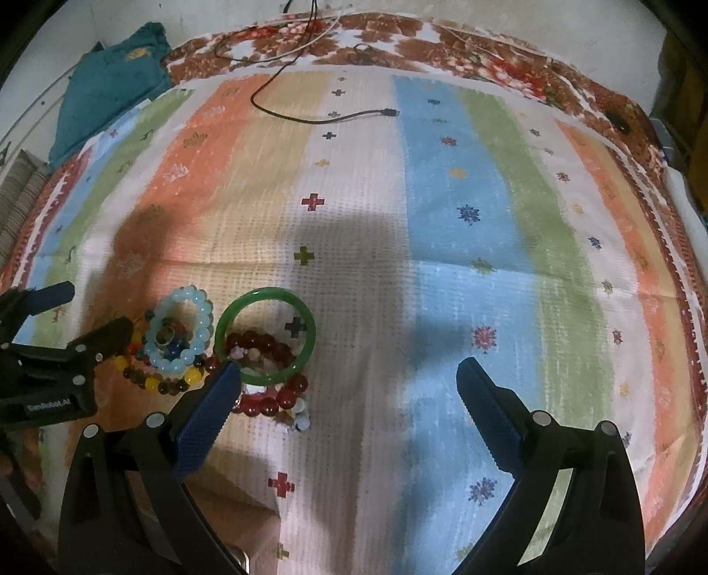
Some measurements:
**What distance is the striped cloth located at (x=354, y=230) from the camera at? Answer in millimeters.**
Somewhere near 221 mm.

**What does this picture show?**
A robot gripper is held over a colourful striped cloth with a small pile of beaded bracelets and a bangle on it.

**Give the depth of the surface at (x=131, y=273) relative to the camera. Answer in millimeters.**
205 mm.

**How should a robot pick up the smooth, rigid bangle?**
Grip its rim gently

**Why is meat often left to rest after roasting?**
Resting lets the juices settle back through the meat so that it stays moist when cut.

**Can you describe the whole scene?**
A cloth with coloured stripes and small printed motifs covers most of the view, with a patterned red-brown fabric along its far edge. Beaded jewellery and a bangle lie together on the left, and a black cable trails in from the top. Black gripper fingers reach in at the bottom, and another black robotic gripper is partly visible at the left edge.

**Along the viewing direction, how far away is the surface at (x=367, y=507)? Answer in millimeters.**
Maybe 135 mm.

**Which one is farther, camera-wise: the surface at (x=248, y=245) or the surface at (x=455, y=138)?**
I think the surface at (x=455, y=138).

